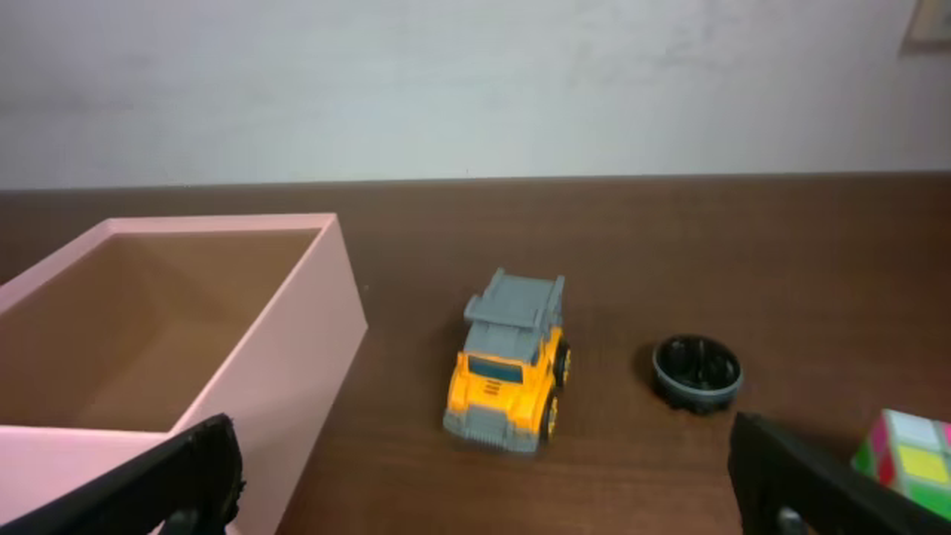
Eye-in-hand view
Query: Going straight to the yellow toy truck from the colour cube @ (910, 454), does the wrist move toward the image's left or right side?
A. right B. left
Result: B
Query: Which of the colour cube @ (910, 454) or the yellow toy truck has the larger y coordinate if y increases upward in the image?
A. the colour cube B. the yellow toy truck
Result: B
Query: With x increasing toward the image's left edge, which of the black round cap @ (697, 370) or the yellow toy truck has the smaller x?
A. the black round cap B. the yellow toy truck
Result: A
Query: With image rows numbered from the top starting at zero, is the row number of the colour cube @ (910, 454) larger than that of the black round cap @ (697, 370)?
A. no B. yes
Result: B
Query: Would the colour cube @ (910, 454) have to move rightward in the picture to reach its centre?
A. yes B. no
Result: B
